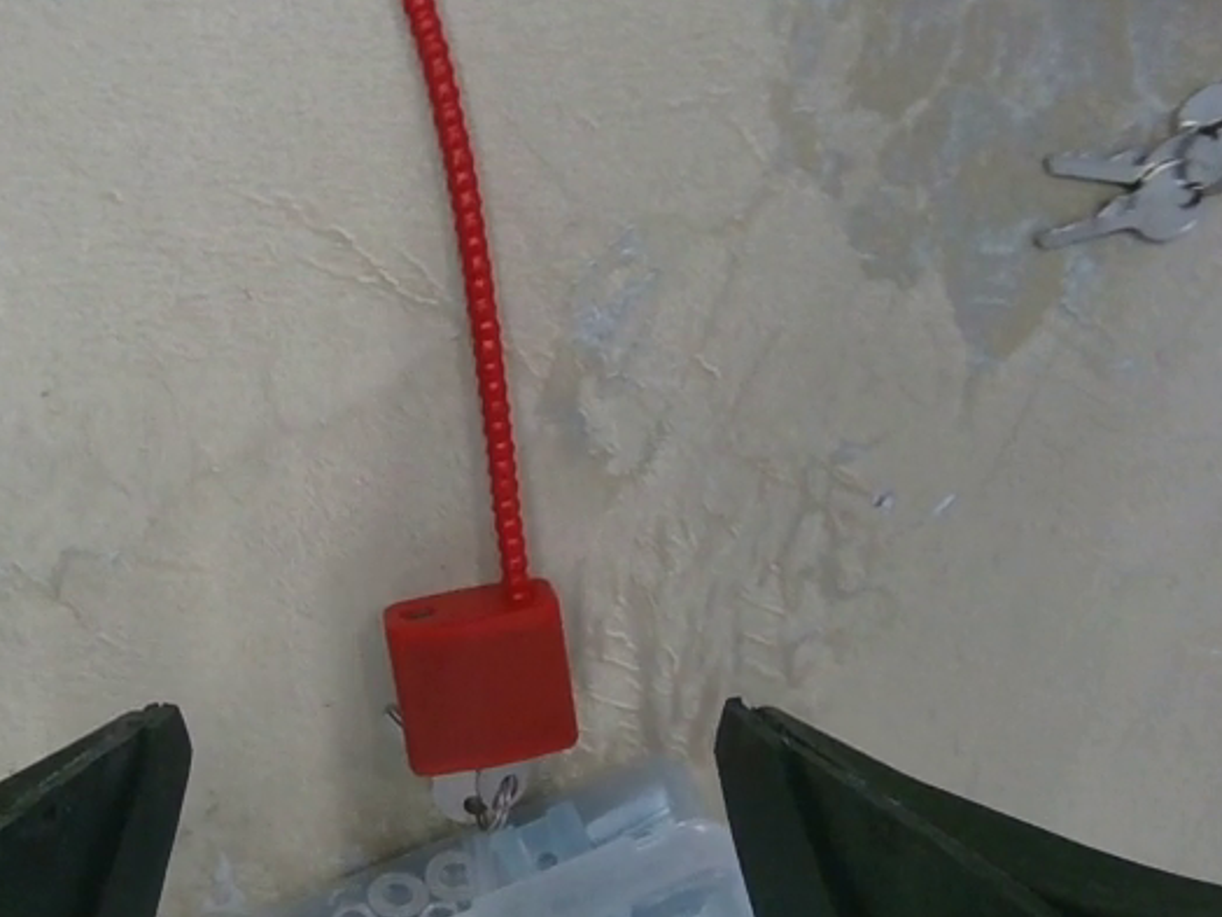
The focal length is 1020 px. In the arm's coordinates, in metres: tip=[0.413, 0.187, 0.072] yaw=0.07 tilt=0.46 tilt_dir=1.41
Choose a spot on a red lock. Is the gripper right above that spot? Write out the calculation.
Red lock: pixel (472, 645)
Spot straight below the gripper: (423, 525)
Gap right in the picture ≈ 0.007 m
Gap up in the picture ≈ -0.016 m
Picture right, in the arm's axes = (cos(yaw), sin(yaw)) = (cos(0.07), sin(0.07)) = (0.998, 0.070)
Picture up, in the arm's axes = (-sin(yaw), cos(yaw)) = (-0.070, 0.998)
Move = gap right * picture right + gap up * picture up = 0.007 * (0.998, 0.070) + (-0.016) * (-0.070, 0.998) = (0.008, -0.015) m
Goal = tip + move = (0.413, 0.187) + (0.008, -0.015) = (0.421, 0.172) m
Length of the move = sqrt(0.008^2 + (-0.015)^2) = 0.017 m
Lined up (within 0.02 m)? 0.017 < 0.02, so yes
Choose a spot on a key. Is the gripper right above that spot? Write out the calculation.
Key: pixel (1150, 208)
Spot straight below the gripper: (423, 525)
Gap right in the picture ≈ 0.141 m
Gap up in the picture ≈ 0.061 m
Picture right, in the arm's axes = (cos(yaw), sin(yaw)) = (cos(0.07), sin(0.07)) = (0.998, 0.070)
Picture up, in the arm's axes = (-sin(yaw), cos(yaw)) = (-0.070, 0.998)
Move = gap right * picture right + gap up * picture up = 0.141 * (0.998, 0.070) + 0.061 * (-0.070, 0.998) = (0.136, 0.071) m
Goal = tip + move = (0.413, 0.187) + (0.136, 0.071) = (0.549, 0.258) m
Length of the move = sqrt(0.136^2 + 0.071^2) = 0.153 m
Lined up (within 0.02 m)? 0.153 >= 0.02, so no
